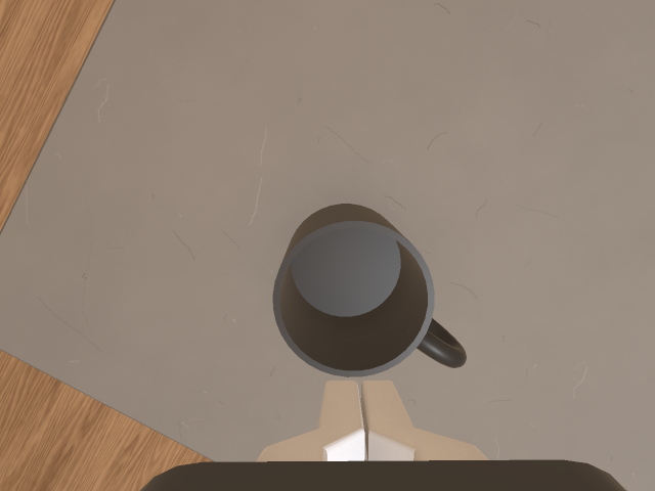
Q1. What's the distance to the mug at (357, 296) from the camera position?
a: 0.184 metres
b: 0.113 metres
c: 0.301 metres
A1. c

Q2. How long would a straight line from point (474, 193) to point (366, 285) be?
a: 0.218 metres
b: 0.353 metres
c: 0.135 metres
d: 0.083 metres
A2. d

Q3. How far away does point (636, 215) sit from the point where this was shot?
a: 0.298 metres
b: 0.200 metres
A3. a

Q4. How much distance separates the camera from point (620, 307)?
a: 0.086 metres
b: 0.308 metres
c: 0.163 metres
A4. b

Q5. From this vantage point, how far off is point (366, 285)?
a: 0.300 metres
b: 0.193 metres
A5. a

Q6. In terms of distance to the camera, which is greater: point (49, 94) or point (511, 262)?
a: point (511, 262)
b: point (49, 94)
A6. b

